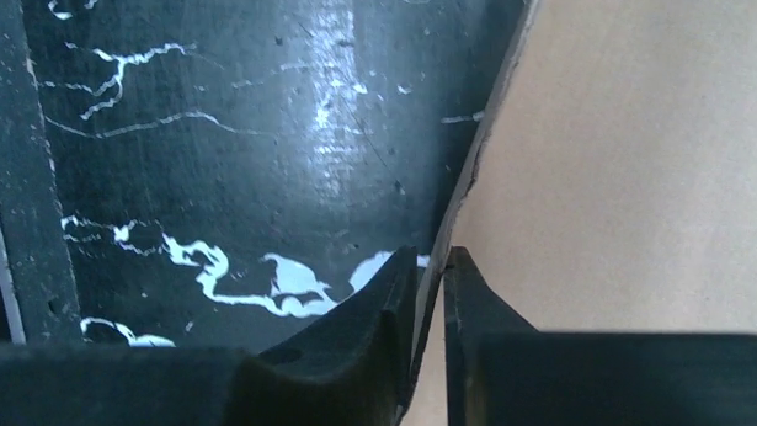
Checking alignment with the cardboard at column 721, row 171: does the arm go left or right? Right
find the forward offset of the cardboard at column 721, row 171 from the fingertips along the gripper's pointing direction 1.2 in
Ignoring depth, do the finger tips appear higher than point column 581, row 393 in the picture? Yes
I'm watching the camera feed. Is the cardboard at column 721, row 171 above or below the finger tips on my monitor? Above
